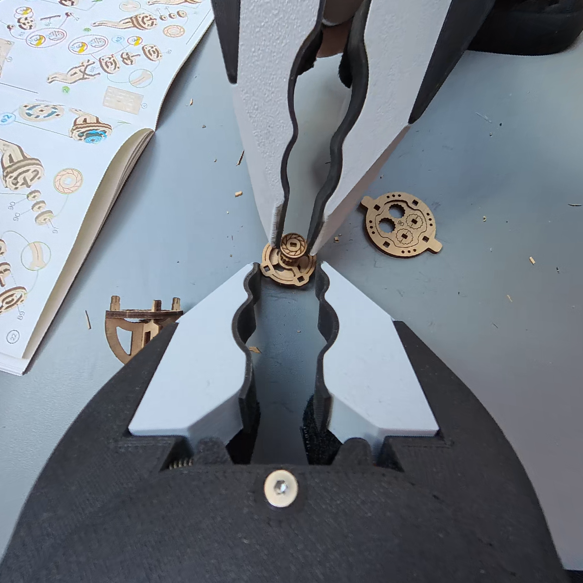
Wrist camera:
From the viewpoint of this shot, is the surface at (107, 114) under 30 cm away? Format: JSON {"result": true}
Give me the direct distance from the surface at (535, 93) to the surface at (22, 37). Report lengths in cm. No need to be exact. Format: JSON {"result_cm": 35}
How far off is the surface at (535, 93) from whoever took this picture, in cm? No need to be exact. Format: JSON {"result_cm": 20}
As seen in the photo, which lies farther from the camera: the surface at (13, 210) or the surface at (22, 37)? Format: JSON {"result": "surface at (22, 37)"}
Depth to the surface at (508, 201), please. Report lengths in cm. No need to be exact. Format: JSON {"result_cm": 18}
